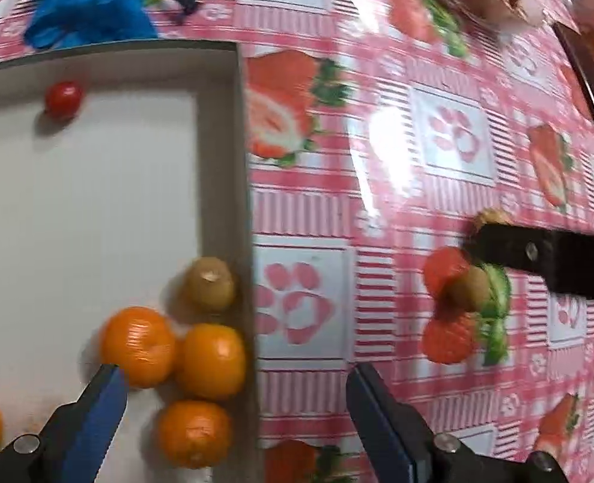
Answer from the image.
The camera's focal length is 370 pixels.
**Question:** I'd like the distance from the camera to the blue glove located at x=84, y=14. Use inches.
**Answer:** Roughly 7.1 inches

**Question:** Is the camera more than 8 inches away from the kiwi located at x=208, y=283? Write 1 for yes and 0 for no.
**Answer:** 0

**Question:** Camera-to-white tray located at x=63, y=200 range? Use inches.
**Answer:** Roughly 6.9 inches

**Question:** From the camera, how far is the cherry tomato located at x=63, y=99? Use inches.
**Answer:** Roughly 6.5 inches

**Question:** does the spot at pixel x=62, y=450 sit further than 6 inches away from the lens
Write 1 for yes and 0 for no.
**Answer:** 0

**Question:** Compare the spot at pixel x=424, y=358 with the spot at pixel x=124, y=169: which one is closer to the camera?
**Answer:** The spot at pixel x=124, y=169

**Question:** In three-dimensional space, how far apart are the spot at pixel x=250, y=471 and the spot at pixel x=424, y=358? Use inches.
**Answer:** Roughly 4.9 inches

